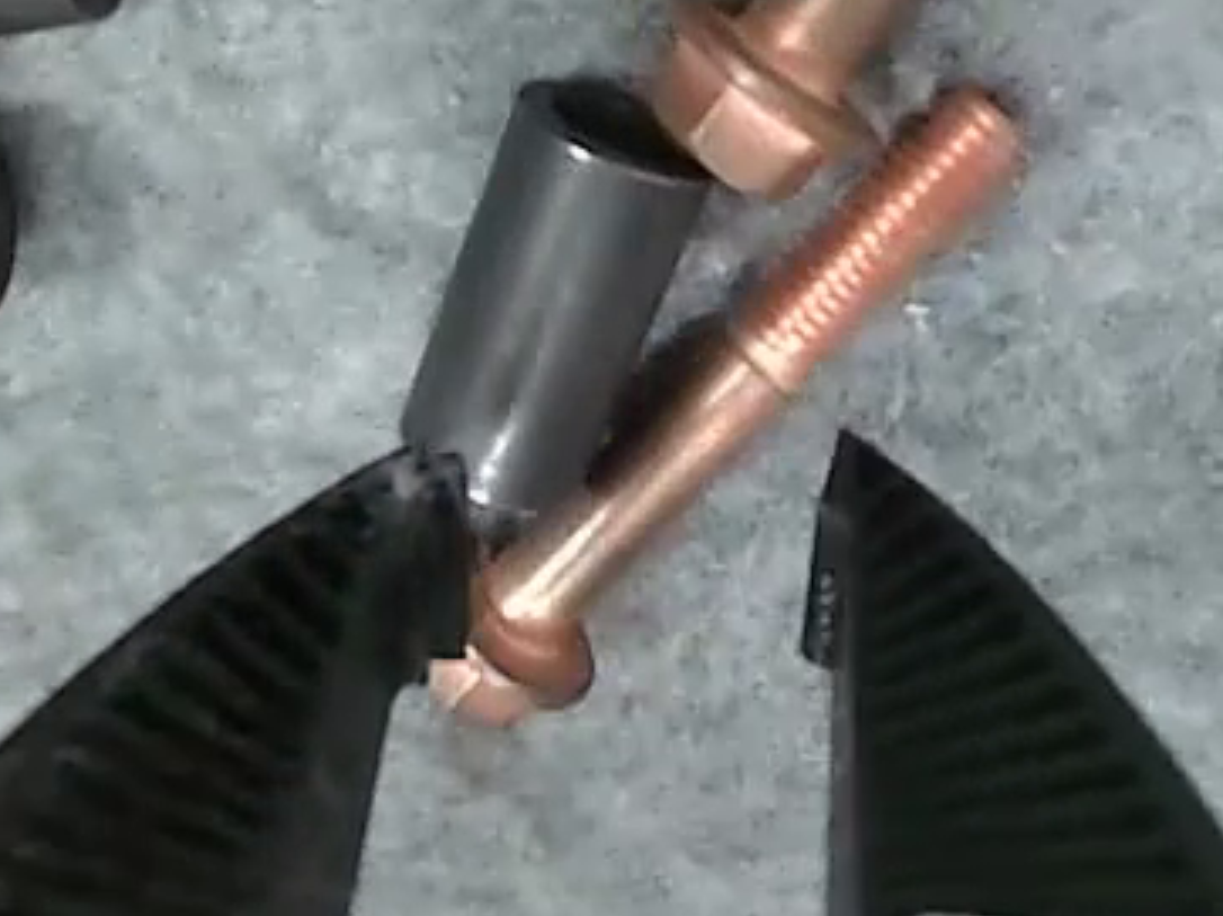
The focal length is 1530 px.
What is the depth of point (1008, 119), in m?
0.13
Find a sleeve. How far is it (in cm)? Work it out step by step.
Pixel: (562, 285)
Opposite edges: (477, 513), (632, 91)
Size in pixels = √((632 − 477)² + (513 − 91)²) = 450 px
Physical size ≈ 4.0 cm
Distance from the camera = focal length × physical size ÷ size in pixels = 1530 × 4.0 ÷ 450 = 13.6 cm
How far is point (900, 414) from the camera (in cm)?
14.6
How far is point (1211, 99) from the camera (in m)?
0.13
